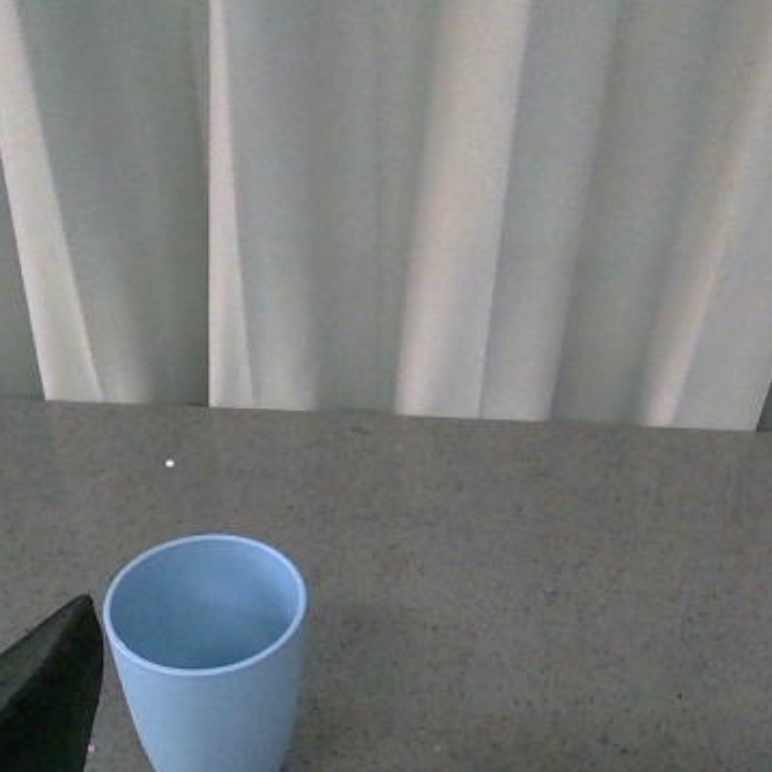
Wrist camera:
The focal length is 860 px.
To line up on the blue cup, the camera view shows the gripper should go down.
For the fingers to line up with the blue cup, the hand should shift 69 millimetres left.
Projected onto the approach axis, the distance from the fingertips to the blue cup comes to 149 millimetres.
